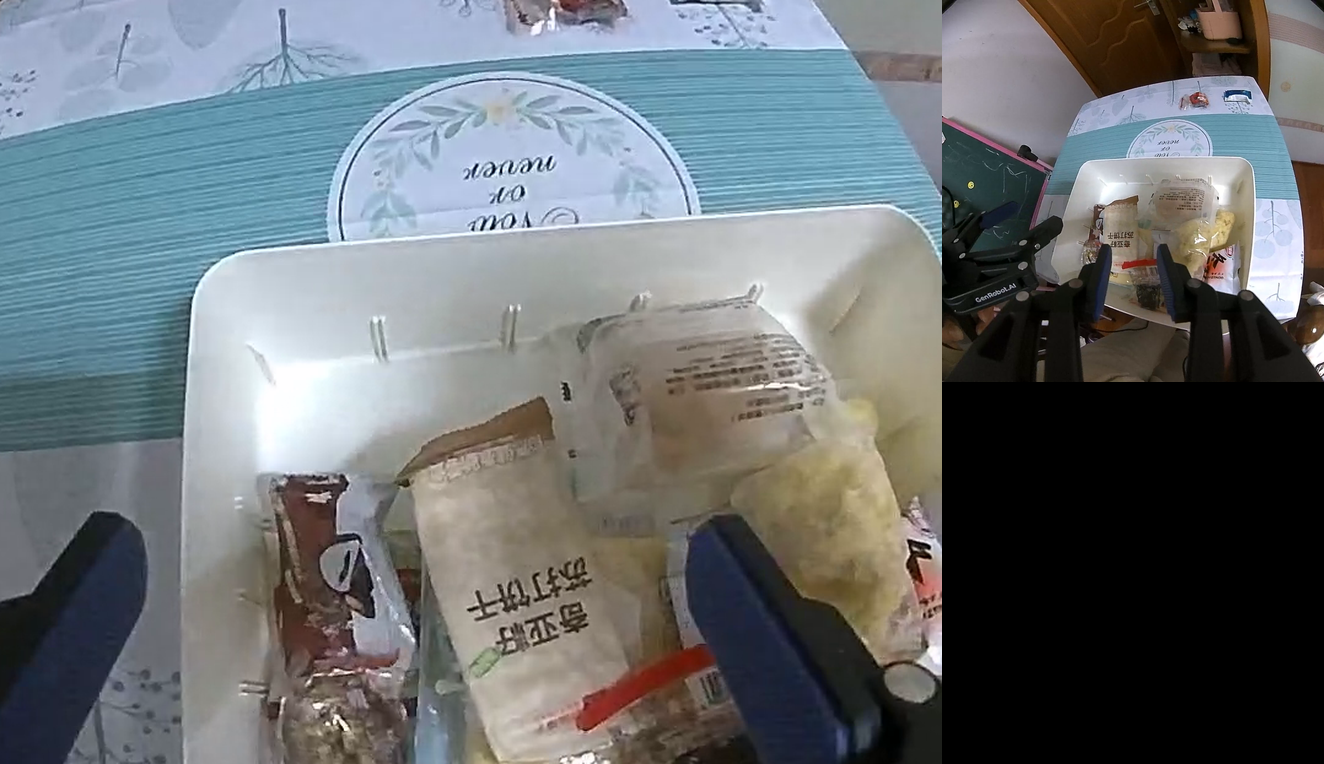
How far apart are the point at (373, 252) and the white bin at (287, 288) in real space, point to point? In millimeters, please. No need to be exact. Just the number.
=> 40
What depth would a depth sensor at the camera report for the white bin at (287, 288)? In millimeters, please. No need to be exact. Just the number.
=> 300
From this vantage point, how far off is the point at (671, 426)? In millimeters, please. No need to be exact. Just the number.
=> 273
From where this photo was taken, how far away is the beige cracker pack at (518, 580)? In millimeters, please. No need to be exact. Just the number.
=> 258
